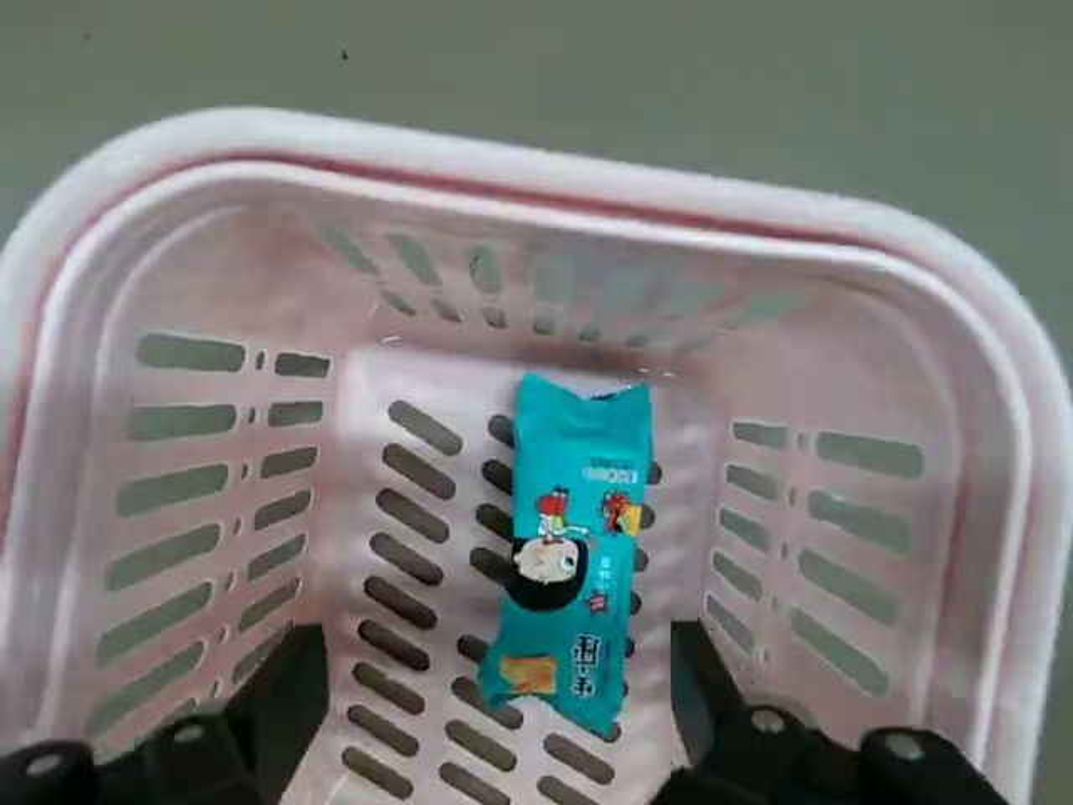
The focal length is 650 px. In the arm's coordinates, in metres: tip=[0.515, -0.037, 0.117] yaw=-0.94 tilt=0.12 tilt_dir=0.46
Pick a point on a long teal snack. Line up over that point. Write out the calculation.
Long teal snack: at (574, 554)
Spot straight below the gripper: (511, 558)
Error right in the picture ≈ 0.022 m
Error up in the picture ≈ 0.001 m
Picture right, in the arm's axes = (cos(yaw), sin(yaw)) = (cos(-0.94), sin(-0.94)) = (0.590, -0.808)
Picture up, in the arm's axes = (-sin(yaw), cos(yaw)) = (0.808, 0.590)
Move = error right × picture right + error up × picture up = 0.022 × (0.590, -0.808) + 0.001 × (0.808, 0.590) = (0.014, -0.017) m
New position = tip + move = (0.515, -0.037) + (0.014, -0.017) = (0.529, -0.054) m
Distance to move = √(0.014² + (-0.017)²) = 0.022 m
Already lined up (within 0.02 m)? 0.022 ≥ 0.02, so no
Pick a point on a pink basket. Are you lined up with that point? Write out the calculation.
Pink basket: at (963, 285)
Spot straight below the gripper: (511, 558)
Error right in the picture ≈ 0.083 m
Error up in the picture ≈ 0.075 m
Picture right, in the arm's axes = (cos(yaw), sin(yaw)) = (cos(-0.94), sin(-0.94)) = (0.590, -0.808)
Picture up, in the arm's axes = (-sin(yaw), cos(yaw)) = (0.808, 0.590)
Move = error right × picture right + error up × picture up = 0.083 × (0.590, -0.808) + 0.075 × (0.808, 0.590) = (0.110, -0.023) m
New position = tip + move = (0.515, -0.037) + (0.110, -0.023) = (0.625, -0.060) m
Distance to move = √(0.110² + (-0.023)²) = 0.112 m
Lined up (within 0.02 m)? 0.112 ≥ 0.02, so no
